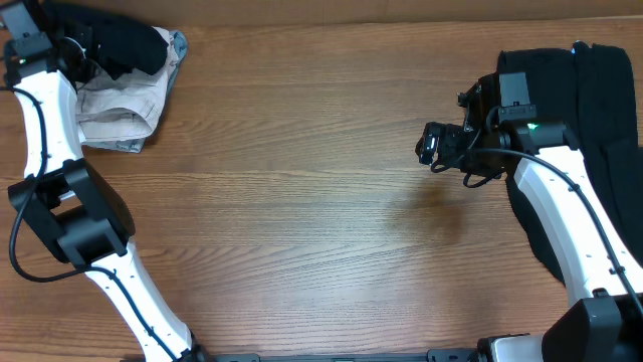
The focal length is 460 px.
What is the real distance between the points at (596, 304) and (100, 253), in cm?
56.6
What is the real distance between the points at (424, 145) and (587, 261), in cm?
32.8
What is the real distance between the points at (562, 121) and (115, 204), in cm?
55.3
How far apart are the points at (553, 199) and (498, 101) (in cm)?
17.3
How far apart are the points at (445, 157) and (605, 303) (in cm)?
33.7
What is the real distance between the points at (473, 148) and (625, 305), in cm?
29.3
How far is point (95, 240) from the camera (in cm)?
56.8
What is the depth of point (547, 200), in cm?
49.8
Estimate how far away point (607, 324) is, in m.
0.401
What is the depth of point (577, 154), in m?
0.516
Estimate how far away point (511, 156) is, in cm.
55.0
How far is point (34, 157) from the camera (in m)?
0.547
